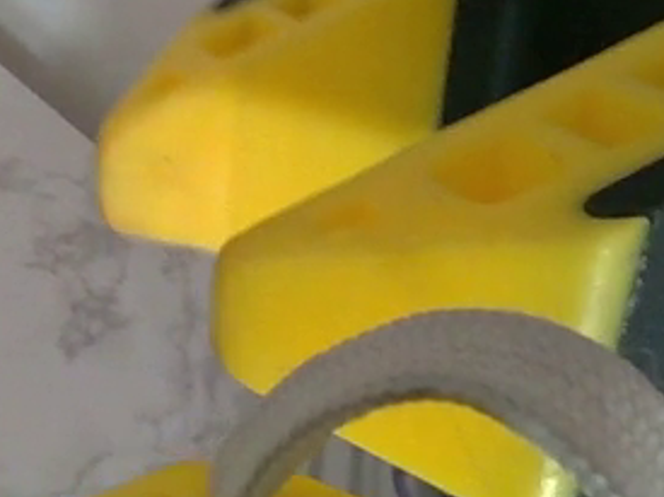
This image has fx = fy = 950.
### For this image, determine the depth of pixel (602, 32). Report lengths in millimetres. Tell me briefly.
The distance from the camera to pixel (602, 32) is 150 mm.

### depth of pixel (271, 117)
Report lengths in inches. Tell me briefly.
In camera coordinates, pixel (271, 117) has a depth of 5.3 in.

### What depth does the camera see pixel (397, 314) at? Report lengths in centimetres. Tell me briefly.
Pixel (397, 314) is at a depth of 9.0 cm.

